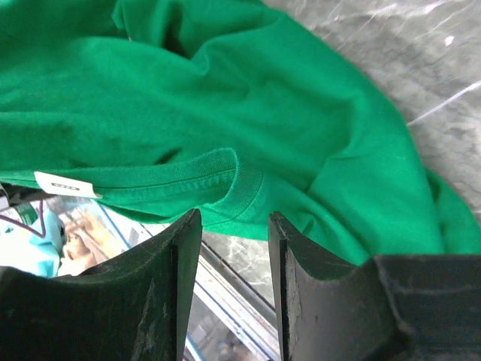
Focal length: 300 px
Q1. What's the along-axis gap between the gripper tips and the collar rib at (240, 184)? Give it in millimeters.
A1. 28 millimeters.

